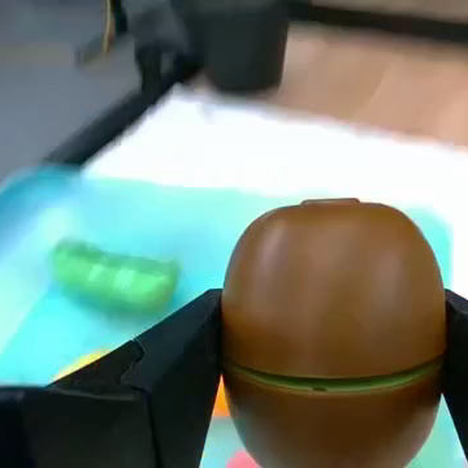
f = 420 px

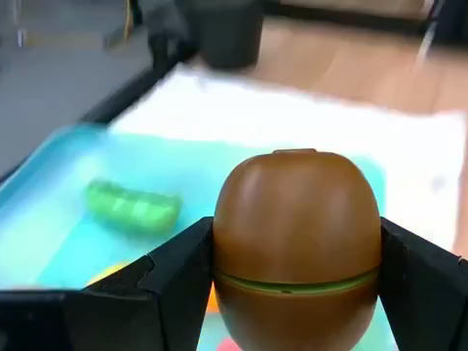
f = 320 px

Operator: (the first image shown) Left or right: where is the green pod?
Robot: Left.
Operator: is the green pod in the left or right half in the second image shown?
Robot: Left.
